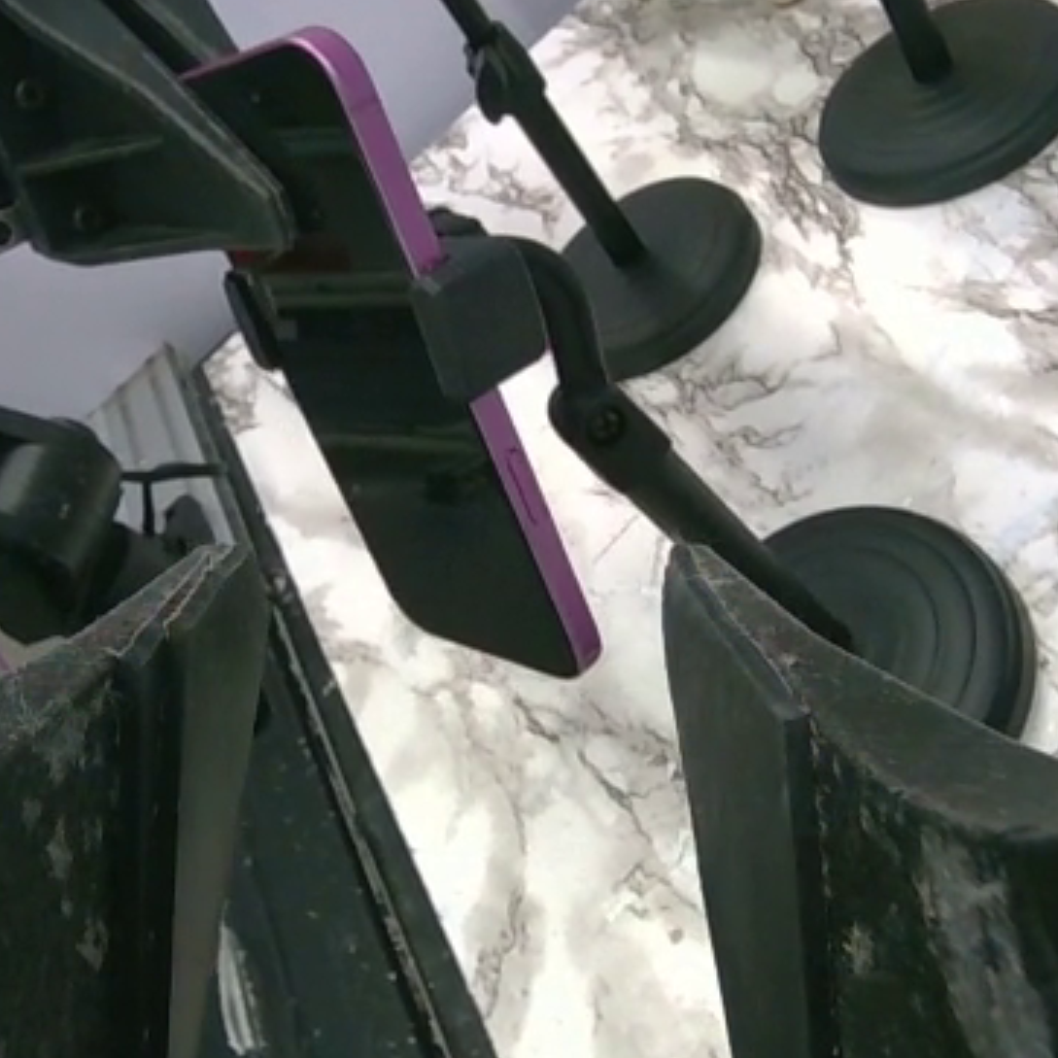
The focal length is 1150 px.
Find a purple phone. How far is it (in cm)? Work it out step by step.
Position in the image: (429, 470)
Opposite edges: (245, 54), (492, 655)
Span in the image = √((492 - 245)² + (655 - 54)²) = 650 px
True span ≈ 13.9 cm
Distance from the camera = focal length × true span / span in the image = 1150 × 13.9 / 650 = 24.6 cm
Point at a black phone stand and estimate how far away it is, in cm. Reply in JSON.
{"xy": [663, 255], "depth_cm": 51.7}
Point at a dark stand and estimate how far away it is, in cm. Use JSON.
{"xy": [954, 100], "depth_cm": 46.0}
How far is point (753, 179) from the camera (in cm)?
54.3
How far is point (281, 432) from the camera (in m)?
0.666
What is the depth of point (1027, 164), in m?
0.445
